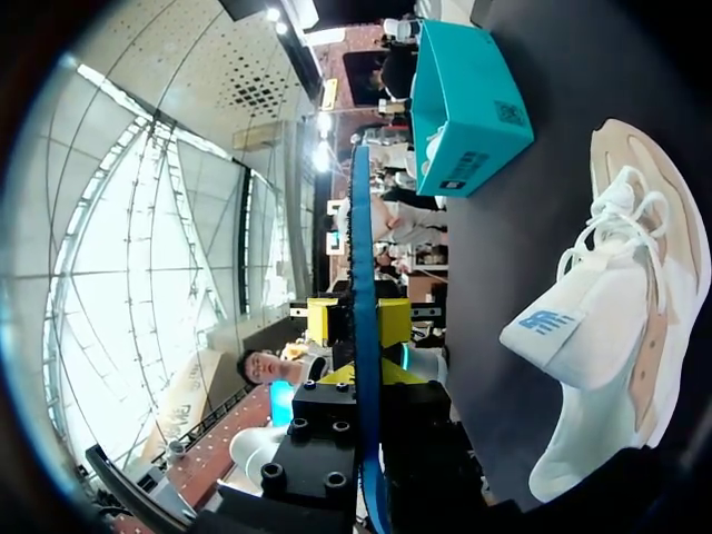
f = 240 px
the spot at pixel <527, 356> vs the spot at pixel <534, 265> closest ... the spot at pixel <527, 356>
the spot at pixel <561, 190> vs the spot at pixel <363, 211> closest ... the spot at pixel <363, 211>
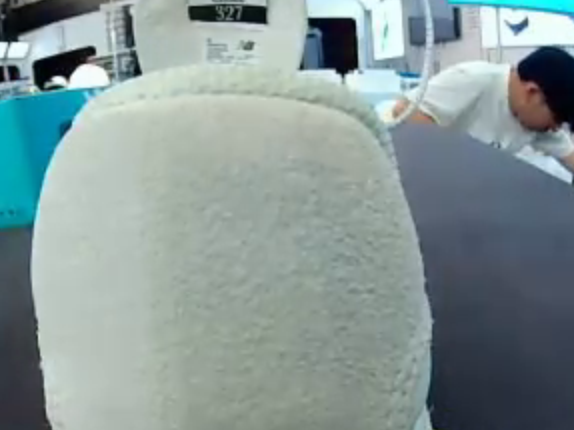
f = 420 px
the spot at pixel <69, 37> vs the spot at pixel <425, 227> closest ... the spot at pixel <425, 227>
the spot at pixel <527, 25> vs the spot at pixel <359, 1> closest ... the spot at pixel <527, 25>
